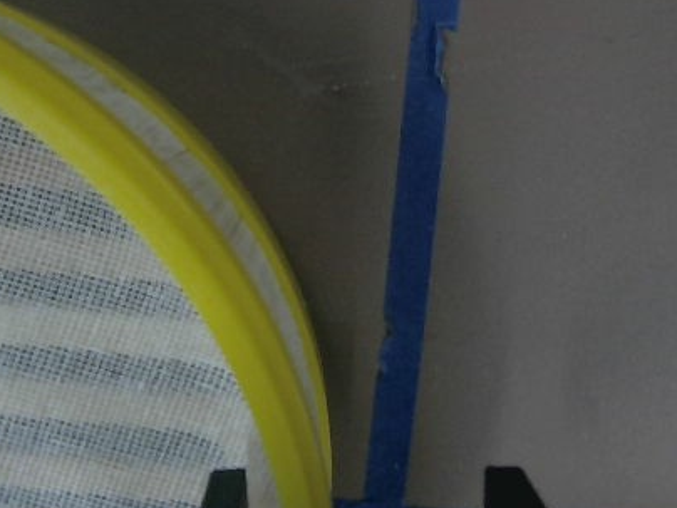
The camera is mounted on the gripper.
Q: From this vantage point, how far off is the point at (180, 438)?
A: About 16.0 cm.
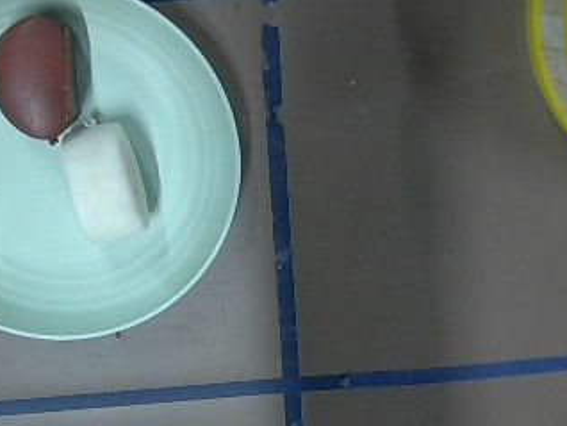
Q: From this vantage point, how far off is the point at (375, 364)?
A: About 51.1 cm.
